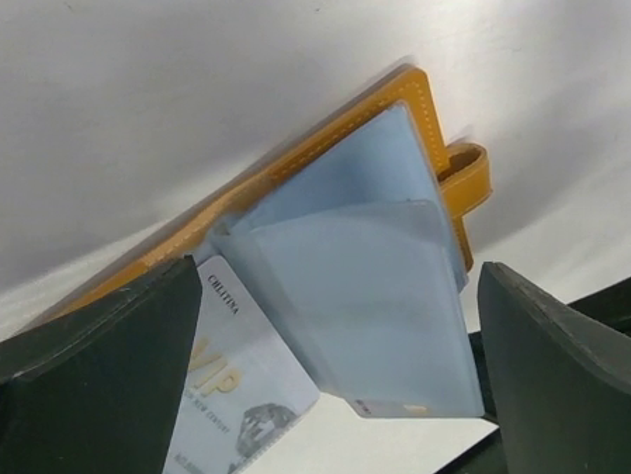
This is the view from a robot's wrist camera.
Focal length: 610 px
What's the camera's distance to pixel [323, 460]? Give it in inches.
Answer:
about 10.9 in
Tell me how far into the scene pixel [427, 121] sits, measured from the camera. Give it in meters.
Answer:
about 0.199 m
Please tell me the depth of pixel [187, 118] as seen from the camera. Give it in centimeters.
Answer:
about 15.8 cm
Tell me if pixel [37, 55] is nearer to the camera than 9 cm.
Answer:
no
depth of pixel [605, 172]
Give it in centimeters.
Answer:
about 29.1 cm
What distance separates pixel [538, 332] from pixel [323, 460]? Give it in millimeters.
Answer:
about 200 mm
